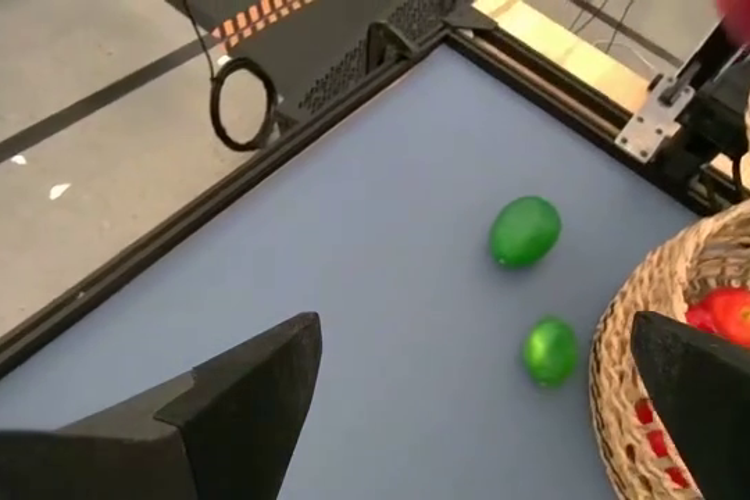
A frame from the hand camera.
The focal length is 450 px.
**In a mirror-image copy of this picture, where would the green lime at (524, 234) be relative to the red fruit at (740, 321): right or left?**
Right.

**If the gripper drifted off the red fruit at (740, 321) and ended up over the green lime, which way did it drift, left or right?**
Left.

